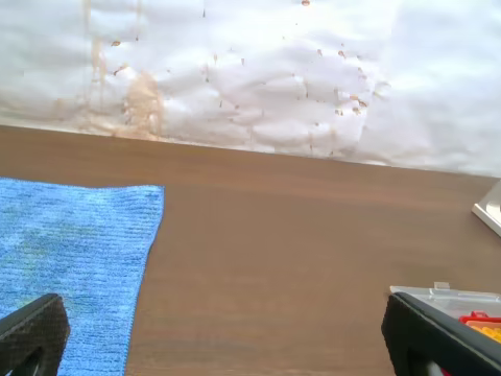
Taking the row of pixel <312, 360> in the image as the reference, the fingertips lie above it.
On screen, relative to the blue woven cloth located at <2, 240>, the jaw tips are lower.
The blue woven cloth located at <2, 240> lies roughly 33.8 centimetres from the fingertips.
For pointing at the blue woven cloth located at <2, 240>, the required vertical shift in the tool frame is down.
